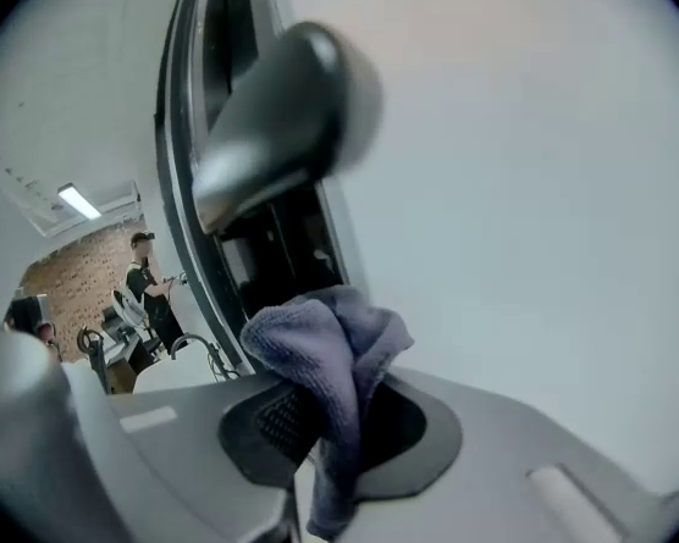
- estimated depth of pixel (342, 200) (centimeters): 10.4
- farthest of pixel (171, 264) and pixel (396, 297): pixel (171, 264)
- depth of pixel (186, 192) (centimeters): 14.0
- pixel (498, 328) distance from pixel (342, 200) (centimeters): 11.1
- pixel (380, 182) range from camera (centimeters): 8.7
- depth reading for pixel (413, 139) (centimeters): 6.9
